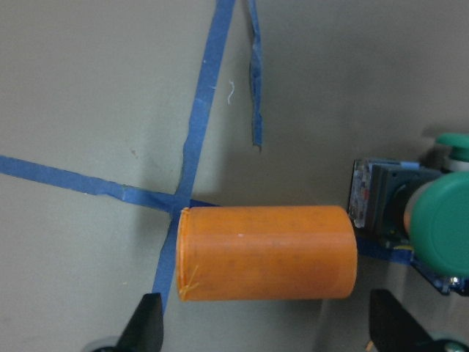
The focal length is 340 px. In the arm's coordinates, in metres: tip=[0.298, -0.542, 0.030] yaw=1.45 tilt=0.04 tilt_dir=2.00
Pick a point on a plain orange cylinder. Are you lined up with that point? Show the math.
Plain orange cylinder: pixel (267, 254)
Spot straight below the gripper: (262, 299)
Gap right in the image ~ 0.001 m
Gap up in the image ~ 0.024 m
Image right, in the arm's axes = (cos(yaw), sin(yaw)) = (cos(1.45), sin(1.45)) = (0.121, 0.993)
Image up, in the arm's axes = (-sin(yaw), cos(yaw)) = (-0.993, 0.121)
Move = gap right * image right + gap up * image up = 0.001 * (0.121, 0.993) + 0.024 * (-0.993, 0.121) = (-0.024, 0.004) m
Target = tip + move = (0.298, -0.542) + (-0.024, 0.004) = (0.274, -0.538) m
Distance to move = sqrt((-0.024)**2 + 0.004**2) = 0.024 m
Lined up (within 0.02 m)? 0.024 >= 0.02, so no
